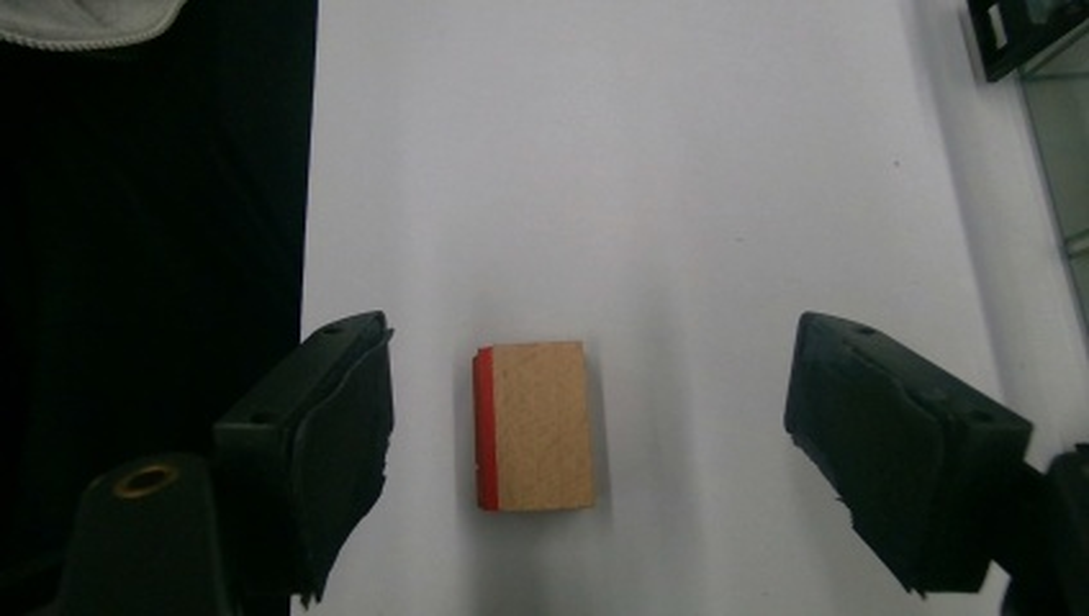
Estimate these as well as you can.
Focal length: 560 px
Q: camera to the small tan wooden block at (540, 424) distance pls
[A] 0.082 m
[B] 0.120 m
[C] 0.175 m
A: B
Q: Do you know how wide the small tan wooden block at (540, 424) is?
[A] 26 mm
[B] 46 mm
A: A
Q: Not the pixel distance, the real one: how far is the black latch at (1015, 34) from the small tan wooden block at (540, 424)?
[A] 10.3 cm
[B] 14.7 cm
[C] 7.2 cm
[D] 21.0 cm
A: B
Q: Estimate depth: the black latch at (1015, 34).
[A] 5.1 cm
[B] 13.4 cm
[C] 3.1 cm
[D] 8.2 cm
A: B
